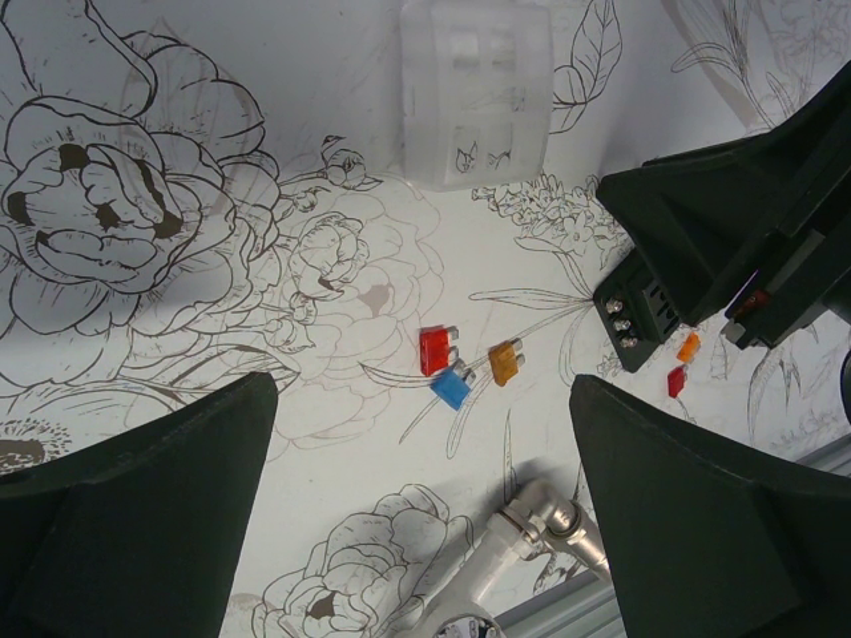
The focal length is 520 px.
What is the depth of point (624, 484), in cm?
10.9
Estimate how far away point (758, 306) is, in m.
0.184
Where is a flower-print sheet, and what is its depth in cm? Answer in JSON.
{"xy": [214, 222], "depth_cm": 16.3}
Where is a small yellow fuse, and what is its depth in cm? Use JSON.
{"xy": [507, 362], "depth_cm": 25.0}
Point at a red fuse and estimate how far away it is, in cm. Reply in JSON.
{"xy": [439, 352], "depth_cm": 22.5}
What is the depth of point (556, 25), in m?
0.204
